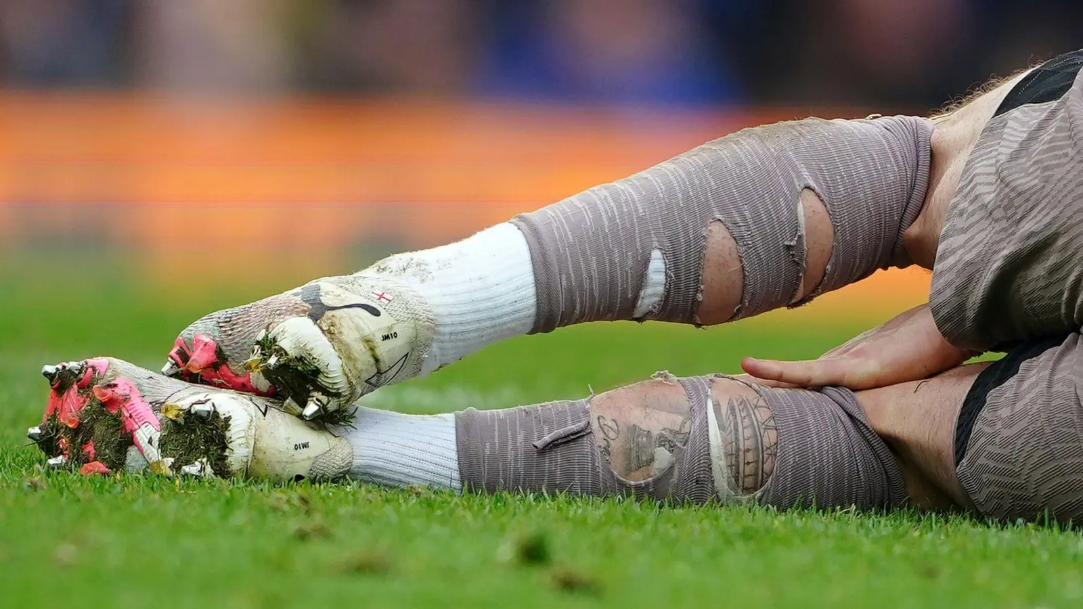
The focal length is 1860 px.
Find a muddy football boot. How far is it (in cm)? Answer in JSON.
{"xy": [177, 426], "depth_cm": 130.9}
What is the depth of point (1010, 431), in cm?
124.3
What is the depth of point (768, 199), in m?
1.362
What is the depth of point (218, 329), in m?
1.365
